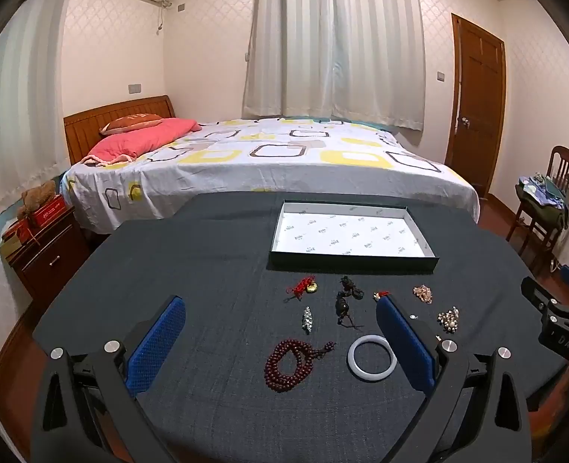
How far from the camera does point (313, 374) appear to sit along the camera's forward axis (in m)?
0.247

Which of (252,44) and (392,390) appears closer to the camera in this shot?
(392,390)

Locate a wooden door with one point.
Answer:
[474,103]

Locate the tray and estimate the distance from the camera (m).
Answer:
(351, 259), 0.388 m

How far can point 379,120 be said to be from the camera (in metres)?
1.740

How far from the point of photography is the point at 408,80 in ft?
4.952

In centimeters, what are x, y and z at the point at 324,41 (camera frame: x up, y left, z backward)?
(158.9, -34.0, -142.4)

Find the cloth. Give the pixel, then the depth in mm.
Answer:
(205,275), 397 mm

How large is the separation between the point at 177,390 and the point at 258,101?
210.2cm

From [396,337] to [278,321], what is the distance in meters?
0.258

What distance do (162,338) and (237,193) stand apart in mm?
672

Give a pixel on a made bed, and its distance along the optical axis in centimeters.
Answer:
[265, 166], 74.1 centimeters

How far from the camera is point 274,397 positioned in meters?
0.220

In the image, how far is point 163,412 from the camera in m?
0.184

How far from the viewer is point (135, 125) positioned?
111.0cm

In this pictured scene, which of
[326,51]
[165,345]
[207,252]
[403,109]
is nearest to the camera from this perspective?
[165,345]

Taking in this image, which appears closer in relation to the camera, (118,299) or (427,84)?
(118,299)

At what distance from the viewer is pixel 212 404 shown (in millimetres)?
206

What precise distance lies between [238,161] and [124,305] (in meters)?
0.605

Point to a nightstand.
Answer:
(49,253)

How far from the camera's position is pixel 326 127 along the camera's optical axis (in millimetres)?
1492

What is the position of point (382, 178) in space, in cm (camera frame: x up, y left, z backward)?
(17.2, -32.1, -69.4)
